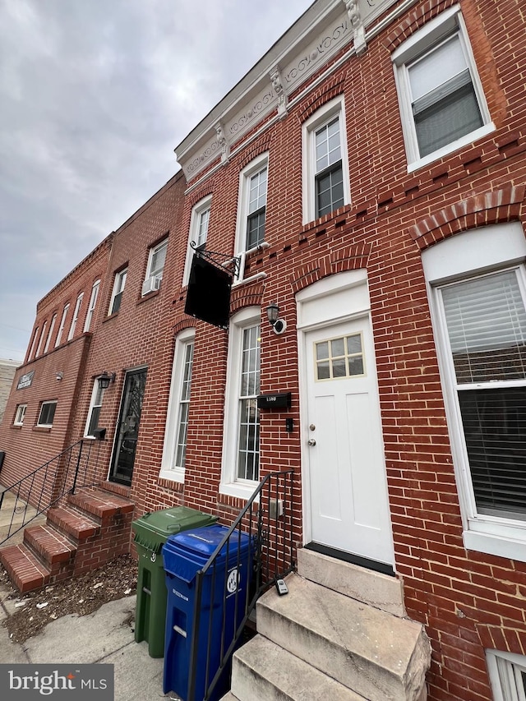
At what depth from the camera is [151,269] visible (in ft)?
25.2

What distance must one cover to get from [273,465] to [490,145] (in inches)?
155

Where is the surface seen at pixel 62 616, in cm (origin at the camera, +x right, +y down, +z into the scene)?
(-239, 317, 352)

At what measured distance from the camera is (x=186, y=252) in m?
6.28

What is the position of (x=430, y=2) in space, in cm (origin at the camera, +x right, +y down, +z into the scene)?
(199, -414, 353)

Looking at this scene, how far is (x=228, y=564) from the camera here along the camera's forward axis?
2580 mm

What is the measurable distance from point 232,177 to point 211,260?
192cm

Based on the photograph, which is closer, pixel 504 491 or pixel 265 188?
pixel 504 491

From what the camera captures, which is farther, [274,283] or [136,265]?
[136,265]

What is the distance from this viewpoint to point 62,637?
316cm

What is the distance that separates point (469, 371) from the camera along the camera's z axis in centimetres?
261

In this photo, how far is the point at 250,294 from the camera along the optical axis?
4.45m

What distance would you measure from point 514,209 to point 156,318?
5.99 metres

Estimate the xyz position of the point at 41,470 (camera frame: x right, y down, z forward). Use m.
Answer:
(-6.31, 3.42, 8.45)

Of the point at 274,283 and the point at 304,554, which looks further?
the point at 274,283

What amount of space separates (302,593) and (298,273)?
345 centimetres

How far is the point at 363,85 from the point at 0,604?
828 cm

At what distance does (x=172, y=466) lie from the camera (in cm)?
522

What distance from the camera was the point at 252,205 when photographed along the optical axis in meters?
5.35

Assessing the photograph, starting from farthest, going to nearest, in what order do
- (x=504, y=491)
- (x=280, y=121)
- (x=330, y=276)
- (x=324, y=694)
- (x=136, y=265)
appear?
(x=136, y=265) > (x=280, y=121) > (x=330, y=276) > (x=504, y=491) > (x=324, y=694)

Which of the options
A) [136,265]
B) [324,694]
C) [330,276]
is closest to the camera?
[324,694]

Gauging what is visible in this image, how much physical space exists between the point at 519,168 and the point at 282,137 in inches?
138

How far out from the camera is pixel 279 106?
493 cm
